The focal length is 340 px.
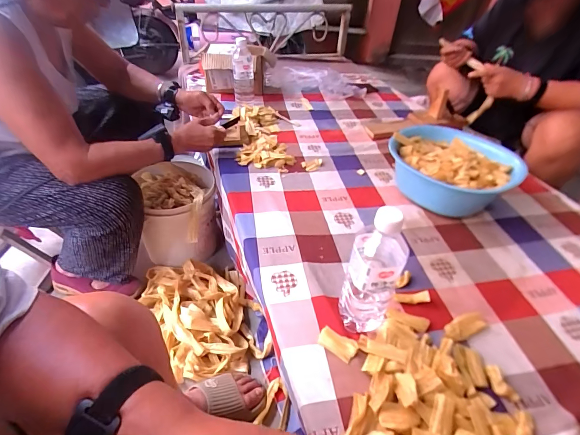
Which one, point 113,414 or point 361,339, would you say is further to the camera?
point 361,339

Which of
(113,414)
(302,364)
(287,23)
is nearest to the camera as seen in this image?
(113,414)

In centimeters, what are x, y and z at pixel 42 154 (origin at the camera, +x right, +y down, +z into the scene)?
(-49.4, -12.5, 67.5)

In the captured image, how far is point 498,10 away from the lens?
3.388 feet

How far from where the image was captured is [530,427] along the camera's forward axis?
0.417 metres

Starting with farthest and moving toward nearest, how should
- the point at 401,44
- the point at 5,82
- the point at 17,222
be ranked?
the point at 401,44, the point at 17,222, the point at 5,82

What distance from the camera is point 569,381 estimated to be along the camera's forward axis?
467mm

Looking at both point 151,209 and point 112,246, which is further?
point 151,209

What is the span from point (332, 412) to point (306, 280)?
0.209m

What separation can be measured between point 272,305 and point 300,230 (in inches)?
7.24

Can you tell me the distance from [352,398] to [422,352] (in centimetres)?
12.5

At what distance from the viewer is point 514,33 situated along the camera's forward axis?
1020 mm

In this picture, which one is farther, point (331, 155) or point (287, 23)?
point (287, 23)

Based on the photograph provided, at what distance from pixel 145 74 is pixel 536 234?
3.517ft

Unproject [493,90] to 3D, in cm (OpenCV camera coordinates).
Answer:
(59.2, -37.0, 98.7)

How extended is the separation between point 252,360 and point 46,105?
0.707m

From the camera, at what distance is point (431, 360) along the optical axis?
1.526ft

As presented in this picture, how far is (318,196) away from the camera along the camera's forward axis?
30.60 inches

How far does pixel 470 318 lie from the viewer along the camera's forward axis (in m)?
0.527

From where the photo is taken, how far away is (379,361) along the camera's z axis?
0.467 m

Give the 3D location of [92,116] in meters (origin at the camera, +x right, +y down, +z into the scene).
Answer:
(-0.593, -0.303, 1.017)

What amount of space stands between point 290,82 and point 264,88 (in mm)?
102

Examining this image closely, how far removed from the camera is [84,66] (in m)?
1.000
